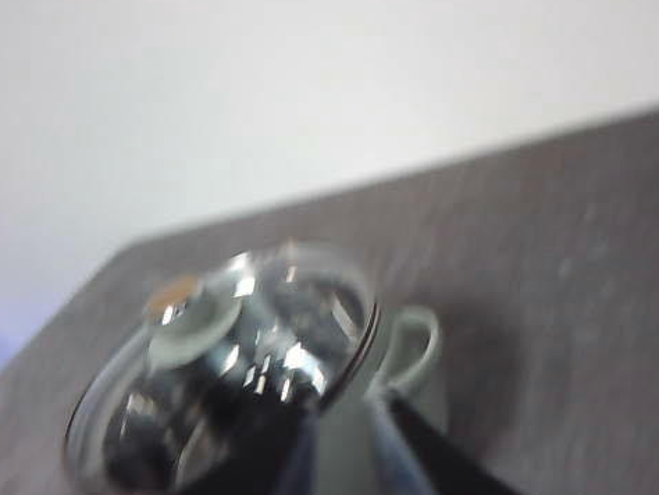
The side-to-side move that centers the gripper on the pale green knob near (x=192, y=321) is 0.12 meters left.
As shown by the wrist cam, the gripper reaches the pot near (x=356, y=434) in aim by moving down.
Measured along the approach axis, the fingertips are short of the pale green knob near (x=192, y=321) by 0.33 meters.
Ignoring sideways offset, the pot near (x=356, y=434) is ahead of the fingertips along the approach axis by 0.20 meters.
